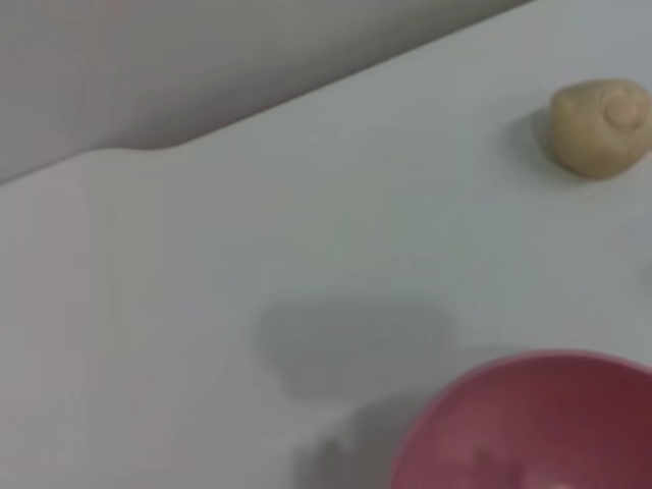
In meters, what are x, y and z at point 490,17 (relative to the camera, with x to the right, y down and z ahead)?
(0.128, -0.171, 0.467)

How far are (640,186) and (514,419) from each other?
0.559ft

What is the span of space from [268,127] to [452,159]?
118mm

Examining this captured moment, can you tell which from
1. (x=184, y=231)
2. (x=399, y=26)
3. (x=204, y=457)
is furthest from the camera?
(x=399, y=26)

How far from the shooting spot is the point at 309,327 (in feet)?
1.071

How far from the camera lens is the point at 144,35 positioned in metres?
0.350

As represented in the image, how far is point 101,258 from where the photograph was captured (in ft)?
1.179

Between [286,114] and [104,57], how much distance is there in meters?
0.114

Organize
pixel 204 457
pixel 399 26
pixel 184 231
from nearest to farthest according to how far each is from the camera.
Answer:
pixel 204 457, pixel 184 231, pixel 399 26

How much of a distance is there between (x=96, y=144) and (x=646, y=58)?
1.169ft

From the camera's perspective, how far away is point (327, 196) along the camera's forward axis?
368 millimetres

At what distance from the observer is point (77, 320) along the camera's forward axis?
340mm

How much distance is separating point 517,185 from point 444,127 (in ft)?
0.194

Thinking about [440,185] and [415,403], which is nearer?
[415,403]

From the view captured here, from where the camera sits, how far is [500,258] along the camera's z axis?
33.7cm

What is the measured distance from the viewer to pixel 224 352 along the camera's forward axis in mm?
323

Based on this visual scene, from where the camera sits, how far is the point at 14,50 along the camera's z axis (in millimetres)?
323

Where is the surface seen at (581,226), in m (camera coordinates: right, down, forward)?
(0.144, -0.011, 0.343)

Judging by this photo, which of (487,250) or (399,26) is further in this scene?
(399,26)

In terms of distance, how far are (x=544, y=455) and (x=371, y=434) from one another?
7.7 cm

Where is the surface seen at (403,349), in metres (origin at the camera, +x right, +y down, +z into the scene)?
(0.043, 0.052, 0.316)

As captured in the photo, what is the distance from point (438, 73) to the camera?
1.346 feet

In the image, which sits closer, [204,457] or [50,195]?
[204,457]
